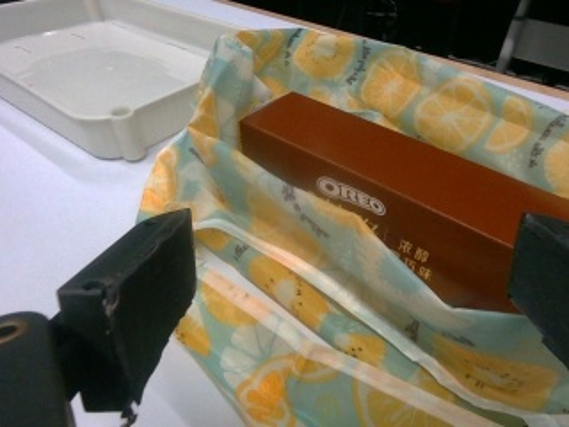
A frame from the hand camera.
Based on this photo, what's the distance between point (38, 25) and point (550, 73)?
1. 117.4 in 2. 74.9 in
2
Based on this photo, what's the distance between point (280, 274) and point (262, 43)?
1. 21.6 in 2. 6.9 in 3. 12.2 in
2
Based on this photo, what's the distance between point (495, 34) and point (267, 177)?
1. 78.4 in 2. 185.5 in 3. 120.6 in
1
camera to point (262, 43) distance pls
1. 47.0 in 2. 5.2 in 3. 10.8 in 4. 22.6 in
3
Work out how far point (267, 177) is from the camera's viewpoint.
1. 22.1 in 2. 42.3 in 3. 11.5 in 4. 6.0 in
4
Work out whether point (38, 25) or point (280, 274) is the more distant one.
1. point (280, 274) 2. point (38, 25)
2
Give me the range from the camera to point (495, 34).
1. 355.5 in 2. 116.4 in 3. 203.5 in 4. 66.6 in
4
